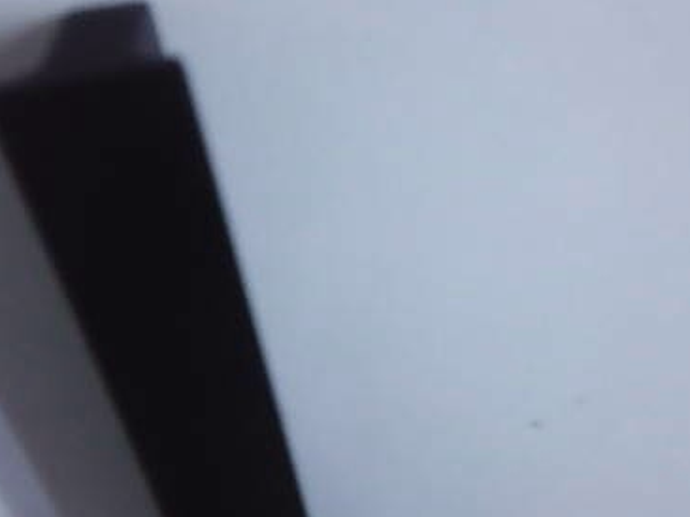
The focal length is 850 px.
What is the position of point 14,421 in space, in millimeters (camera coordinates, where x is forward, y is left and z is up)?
(89, 34, -17)

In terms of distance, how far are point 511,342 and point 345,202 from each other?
0.082 feet

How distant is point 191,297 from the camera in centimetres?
6.5

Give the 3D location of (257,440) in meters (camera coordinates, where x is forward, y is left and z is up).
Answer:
(0.073, 0.007, -0.016)

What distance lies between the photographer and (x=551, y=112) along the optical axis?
0.078 meters

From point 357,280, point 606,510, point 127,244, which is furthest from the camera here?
point 606,510

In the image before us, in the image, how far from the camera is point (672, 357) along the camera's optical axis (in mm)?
96

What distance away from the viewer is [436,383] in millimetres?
92

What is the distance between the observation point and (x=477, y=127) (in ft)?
0.253

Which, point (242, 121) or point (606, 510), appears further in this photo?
point (606, 510)

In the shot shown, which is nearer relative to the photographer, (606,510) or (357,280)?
(357,280)

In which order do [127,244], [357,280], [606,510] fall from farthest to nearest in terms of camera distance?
1. [606,510]
2. [357,280]
3. [127,244]

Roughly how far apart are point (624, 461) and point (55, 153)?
0.253 ft

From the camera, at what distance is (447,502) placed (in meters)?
0.103

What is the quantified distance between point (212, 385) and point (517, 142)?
0.035 meters

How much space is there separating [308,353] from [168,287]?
1.03 inches

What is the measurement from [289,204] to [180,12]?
0.064 feet

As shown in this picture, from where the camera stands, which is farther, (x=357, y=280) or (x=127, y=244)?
(x=357, y=280)

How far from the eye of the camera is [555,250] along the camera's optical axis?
85mm

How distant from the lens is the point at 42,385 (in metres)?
0.087

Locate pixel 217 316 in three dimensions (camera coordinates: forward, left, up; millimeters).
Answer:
(66, 10, -4)

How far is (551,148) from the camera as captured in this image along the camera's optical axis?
7.9 cm
